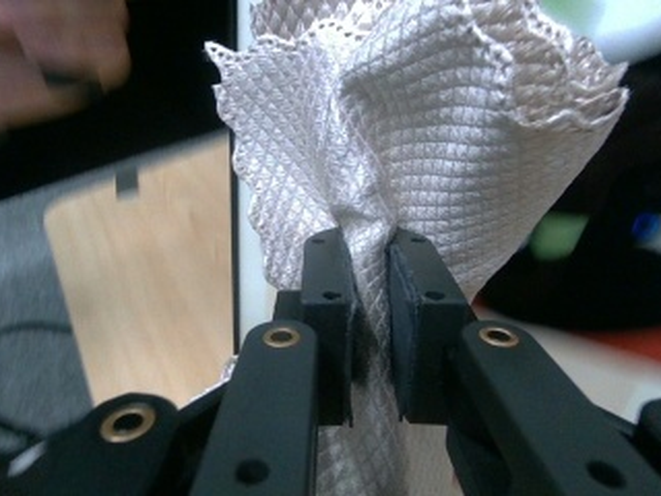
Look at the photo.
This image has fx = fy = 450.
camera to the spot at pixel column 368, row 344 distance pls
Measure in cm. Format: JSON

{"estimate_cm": 9.2}

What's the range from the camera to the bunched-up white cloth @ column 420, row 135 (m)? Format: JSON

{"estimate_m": 0.095}

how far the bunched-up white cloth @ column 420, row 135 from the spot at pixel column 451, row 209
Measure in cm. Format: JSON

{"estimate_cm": 1.8}

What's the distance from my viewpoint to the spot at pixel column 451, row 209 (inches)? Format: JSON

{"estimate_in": 3.9}

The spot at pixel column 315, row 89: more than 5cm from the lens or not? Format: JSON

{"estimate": true}

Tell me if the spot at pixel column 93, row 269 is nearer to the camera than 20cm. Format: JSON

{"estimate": false}

